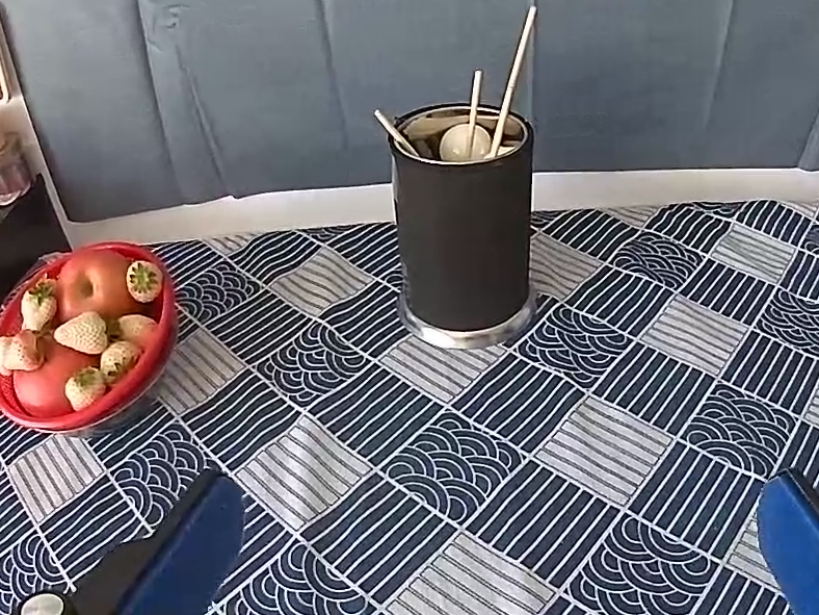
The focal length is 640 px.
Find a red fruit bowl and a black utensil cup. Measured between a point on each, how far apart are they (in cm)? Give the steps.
Red fruit bowl: pixel (155, 353), depth ≈ 41.1 cm
Black utensil cup: pixel (460, 216), depth ≈ 44.4 cm
Difference across the image ≈ 24.0 cm
Depth difference = 44.4 - 41.1 = 3.3 cm
Straight-line distance = sqrt(difference across the image^2 + depth difference^2) = sqrt(24.0^2 + 3.3^2) = 24.2 cm
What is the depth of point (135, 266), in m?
0.43
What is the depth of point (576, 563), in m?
0.37
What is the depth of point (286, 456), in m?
0.43
